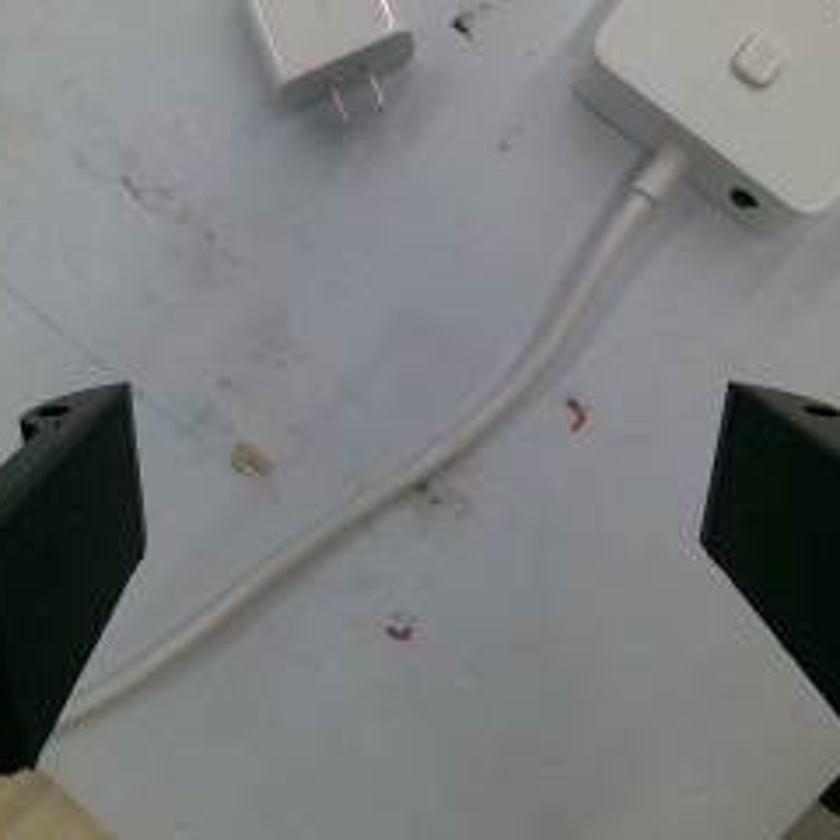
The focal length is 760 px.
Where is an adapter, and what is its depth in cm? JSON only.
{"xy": [327, 43], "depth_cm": 23.1}
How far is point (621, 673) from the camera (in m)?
0.256
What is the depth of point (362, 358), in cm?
26.1
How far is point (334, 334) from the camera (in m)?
0.262
